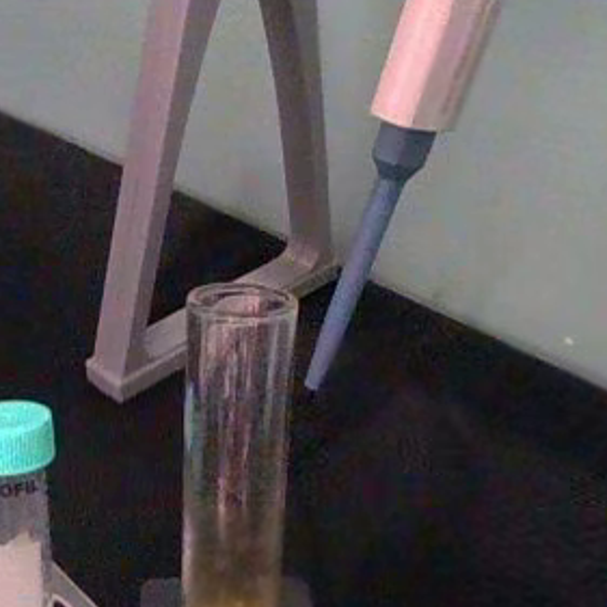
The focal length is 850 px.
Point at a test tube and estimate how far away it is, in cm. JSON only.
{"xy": [240, 344], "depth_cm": 11.7}
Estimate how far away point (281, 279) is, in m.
0.46
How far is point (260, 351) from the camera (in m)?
0.12
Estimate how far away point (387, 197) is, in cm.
26.5
